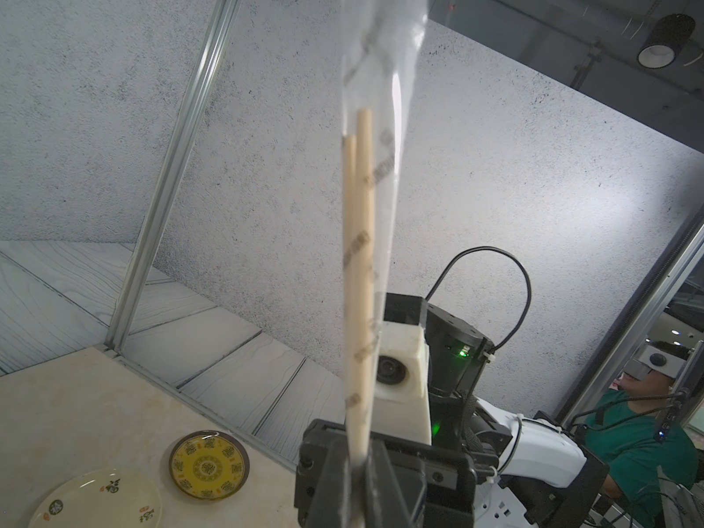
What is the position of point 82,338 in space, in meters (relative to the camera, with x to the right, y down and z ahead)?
(-0.624, 0.162, 0.666)

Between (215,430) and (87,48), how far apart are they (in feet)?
2.24

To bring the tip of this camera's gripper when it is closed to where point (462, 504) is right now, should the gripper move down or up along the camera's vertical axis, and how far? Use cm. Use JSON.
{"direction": "down", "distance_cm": 6.8}

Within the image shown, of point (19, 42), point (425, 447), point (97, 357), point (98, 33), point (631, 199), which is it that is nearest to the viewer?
point (425, 447)

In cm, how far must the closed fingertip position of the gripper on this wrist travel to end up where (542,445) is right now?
36.8

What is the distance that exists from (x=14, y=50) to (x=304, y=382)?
0.70 metres

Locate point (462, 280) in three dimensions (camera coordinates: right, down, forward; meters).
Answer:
(0.239, 0.036, 0.645)

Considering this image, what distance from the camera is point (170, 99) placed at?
25.23 inches

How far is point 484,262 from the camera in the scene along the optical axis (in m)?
0.64

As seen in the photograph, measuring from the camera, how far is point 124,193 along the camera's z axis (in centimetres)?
63.9

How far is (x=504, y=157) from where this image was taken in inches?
24.16

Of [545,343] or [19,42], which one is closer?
[19,42]

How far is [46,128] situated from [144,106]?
0.17 m

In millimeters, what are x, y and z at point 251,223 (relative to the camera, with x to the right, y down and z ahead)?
(-240, -87, 704)

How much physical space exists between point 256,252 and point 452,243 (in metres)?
0.45

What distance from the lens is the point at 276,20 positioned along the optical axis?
0.65 metres

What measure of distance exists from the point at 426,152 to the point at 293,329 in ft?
1.58

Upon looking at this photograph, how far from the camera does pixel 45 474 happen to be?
0.42 meters

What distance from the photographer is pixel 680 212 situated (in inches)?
22.74

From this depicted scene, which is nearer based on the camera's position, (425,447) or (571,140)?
(425,447)

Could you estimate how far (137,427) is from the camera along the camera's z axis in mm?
554

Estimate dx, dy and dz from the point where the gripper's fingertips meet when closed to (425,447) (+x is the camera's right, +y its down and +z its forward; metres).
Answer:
(0.042, 0.042, 0.071)

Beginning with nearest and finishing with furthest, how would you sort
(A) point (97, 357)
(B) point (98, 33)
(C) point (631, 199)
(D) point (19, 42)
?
1. (D) point (19, 42)
2. (B) point (98, 33)
3. (C) point (631, 199)
4. (A) point (97, 357)

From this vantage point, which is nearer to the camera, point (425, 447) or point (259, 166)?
point (425, 447)

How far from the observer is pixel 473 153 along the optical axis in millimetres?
621

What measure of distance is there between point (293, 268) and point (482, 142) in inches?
18.73

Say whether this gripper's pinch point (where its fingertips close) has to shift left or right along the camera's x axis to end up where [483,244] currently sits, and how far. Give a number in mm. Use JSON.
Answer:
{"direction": "right", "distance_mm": 279}
